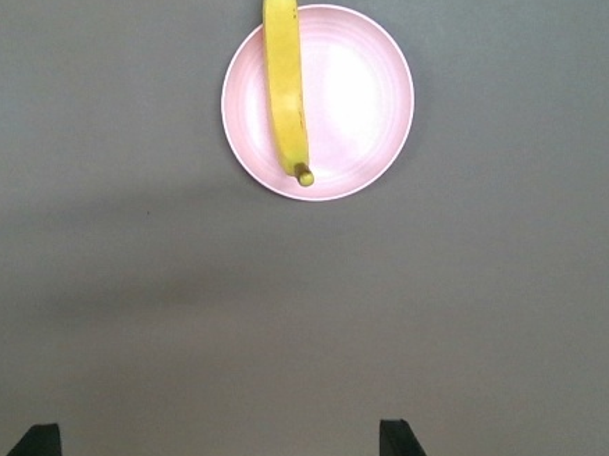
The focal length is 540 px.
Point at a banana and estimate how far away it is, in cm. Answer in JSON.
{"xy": [278, 3], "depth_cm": 48.9}
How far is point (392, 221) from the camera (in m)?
0.60
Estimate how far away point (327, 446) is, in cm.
67.3
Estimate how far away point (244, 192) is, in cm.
59.7
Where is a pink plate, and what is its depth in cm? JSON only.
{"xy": [356, 72], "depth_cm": 55.3}
